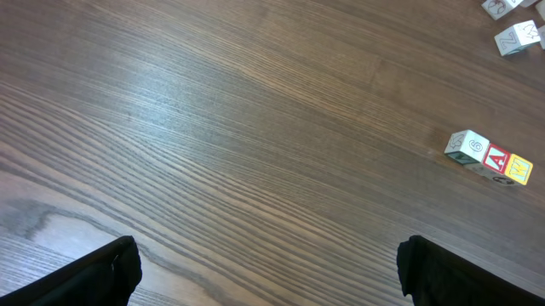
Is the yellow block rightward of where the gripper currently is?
yep

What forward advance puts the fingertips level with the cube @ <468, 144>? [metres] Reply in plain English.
Along the tool axis, the cube @ <468, 144> sits beyond the tool tip by 0.229 m.

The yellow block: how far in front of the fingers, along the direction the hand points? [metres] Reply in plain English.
The gripper's remaining advance to be level with the yellow block is 0.219 m.

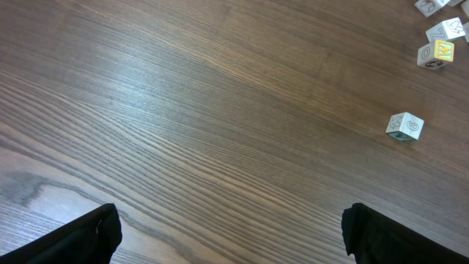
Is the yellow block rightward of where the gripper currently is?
yep

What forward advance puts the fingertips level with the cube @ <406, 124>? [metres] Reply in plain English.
Along the tool axis, the cube @ <406, 124> sits beyond the tool tip by 0.229 m.

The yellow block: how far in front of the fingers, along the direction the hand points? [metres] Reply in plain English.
The gripper's remaining advance to be level with the yellow block is 0.299 m.

